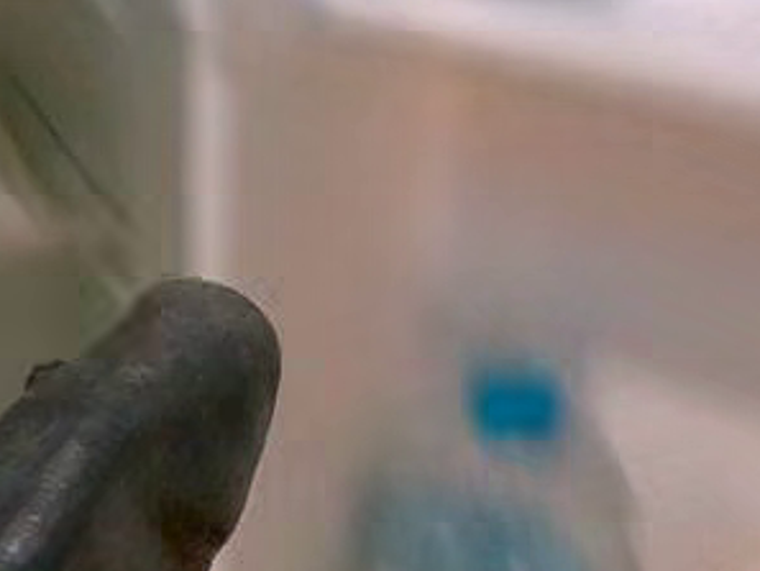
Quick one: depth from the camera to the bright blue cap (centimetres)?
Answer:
28.2 cm
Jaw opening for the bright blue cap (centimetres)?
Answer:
2.7 cm
